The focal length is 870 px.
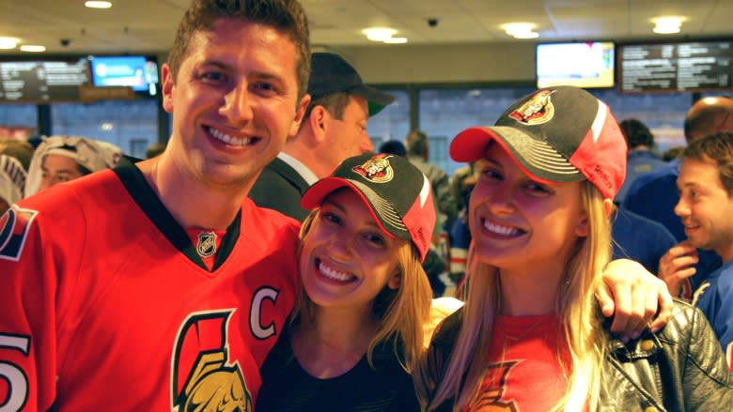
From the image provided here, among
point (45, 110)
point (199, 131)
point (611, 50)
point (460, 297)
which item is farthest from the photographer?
point (45, 110)

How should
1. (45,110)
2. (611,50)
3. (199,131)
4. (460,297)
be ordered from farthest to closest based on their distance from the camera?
(45,110) → (611,50) → (460,297) → (199,131)

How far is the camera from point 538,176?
5.27 feet

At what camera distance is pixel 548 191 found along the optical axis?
1.68m

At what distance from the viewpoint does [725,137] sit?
287 cm

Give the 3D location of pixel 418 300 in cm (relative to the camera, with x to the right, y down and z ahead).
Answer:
(12, 22, 204)

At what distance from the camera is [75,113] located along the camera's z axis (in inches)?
431

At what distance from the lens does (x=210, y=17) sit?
1792 millimetres

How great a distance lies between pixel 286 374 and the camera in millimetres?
1914

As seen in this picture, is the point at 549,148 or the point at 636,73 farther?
the point at 636,73

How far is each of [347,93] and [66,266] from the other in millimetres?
1654

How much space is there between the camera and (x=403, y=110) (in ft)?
34.4

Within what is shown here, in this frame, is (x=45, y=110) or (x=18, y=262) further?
(x=45, y=110)

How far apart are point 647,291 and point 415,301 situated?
22.8 inches

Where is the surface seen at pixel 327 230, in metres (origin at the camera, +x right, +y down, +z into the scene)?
(-0.09, 0.06, 2.00)

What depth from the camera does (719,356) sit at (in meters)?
1.62

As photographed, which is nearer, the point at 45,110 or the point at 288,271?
the point at 288,271

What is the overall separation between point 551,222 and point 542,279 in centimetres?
14

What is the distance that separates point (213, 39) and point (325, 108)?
1242mm

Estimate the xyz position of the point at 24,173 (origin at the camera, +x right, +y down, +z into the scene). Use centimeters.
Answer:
(-165, -16, 419)

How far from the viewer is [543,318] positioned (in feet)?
5.69

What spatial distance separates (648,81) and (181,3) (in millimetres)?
4814

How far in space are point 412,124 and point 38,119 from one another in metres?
4.67
